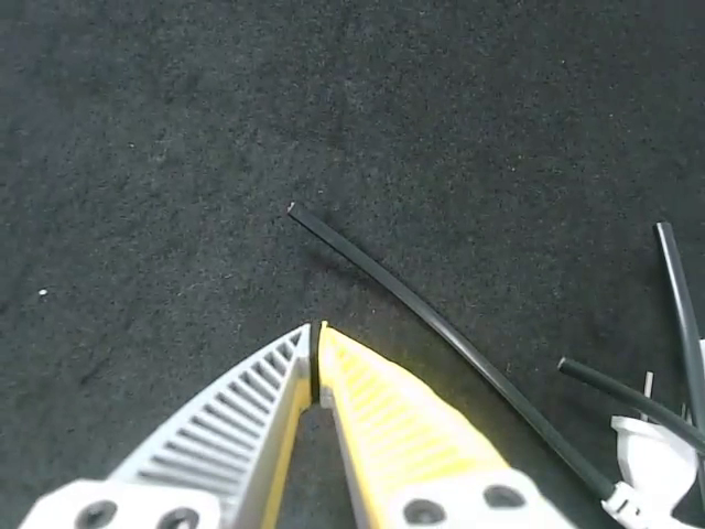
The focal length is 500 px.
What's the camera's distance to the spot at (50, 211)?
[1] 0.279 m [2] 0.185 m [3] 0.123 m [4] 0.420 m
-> [2] 0.185 m
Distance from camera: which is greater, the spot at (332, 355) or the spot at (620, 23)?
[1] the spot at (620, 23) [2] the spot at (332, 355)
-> [1] the spot at (620, 23)
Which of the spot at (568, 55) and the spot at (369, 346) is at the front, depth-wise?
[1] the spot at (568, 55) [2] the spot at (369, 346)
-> [2] the spot at (369, 346)
